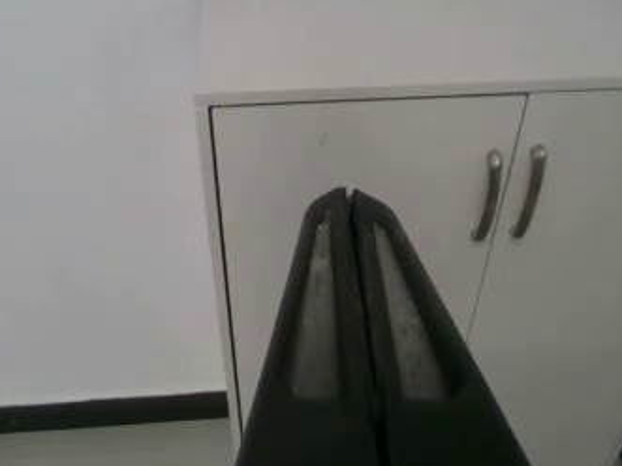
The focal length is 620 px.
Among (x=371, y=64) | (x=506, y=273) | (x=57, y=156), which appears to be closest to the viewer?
(x=371, y=64)

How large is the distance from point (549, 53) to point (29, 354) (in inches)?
31.93

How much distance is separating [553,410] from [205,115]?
53.9cm

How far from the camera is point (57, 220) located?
2.526 feet

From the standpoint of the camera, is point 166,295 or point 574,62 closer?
point 574,62

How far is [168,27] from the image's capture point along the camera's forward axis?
2.114 feet

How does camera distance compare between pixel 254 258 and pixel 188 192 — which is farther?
pixel 188 192

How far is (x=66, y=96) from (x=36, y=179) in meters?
0.12

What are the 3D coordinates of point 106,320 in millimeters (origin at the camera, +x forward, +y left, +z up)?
(883, 298, -127)

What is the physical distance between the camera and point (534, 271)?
1.837ft

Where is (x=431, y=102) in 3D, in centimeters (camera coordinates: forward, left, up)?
(43.4, -8.4, 9.2)

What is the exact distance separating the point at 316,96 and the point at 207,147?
0.268 ft

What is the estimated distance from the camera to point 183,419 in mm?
1026

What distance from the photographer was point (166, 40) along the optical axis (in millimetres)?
652

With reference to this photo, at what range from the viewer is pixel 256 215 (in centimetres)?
46.5

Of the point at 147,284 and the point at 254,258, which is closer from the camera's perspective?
the point at 254,258

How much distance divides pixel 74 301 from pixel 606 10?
73.5cm

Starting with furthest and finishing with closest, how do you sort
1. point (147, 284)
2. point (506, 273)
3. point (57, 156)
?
1. point (147, 284)
2. point (57, 156)
3. point (506, 273)

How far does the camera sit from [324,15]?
0.54 meters

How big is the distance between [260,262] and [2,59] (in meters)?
0.38

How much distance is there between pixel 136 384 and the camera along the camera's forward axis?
3.201 ft

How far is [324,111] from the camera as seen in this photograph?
423mm

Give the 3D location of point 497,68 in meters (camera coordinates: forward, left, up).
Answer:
(0.448, -0.135, 0.120)
